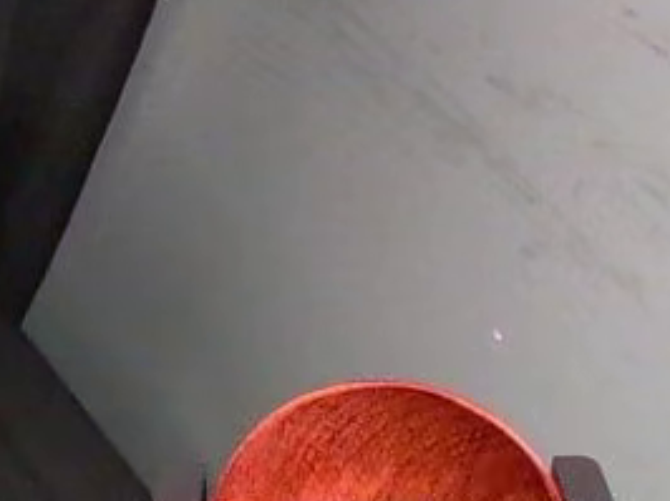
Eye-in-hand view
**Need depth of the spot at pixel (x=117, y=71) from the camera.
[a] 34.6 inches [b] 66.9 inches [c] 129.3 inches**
a

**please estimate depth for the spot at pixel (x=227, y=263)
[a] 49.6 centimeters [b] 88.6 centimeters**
b

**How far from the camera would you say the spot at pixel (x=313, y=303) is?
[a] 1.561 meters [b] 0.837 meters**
b

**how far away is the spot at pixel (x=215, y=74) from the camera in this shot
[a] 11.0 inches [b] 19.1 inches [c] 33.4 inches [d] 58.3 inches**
c

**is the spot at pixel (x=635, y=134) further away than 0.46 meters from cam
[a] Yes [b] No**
a

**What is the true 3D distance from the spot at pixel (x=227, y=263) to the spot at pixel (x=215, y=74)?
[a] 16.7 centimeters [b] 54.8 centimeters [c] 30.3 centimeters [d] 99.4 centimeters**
a

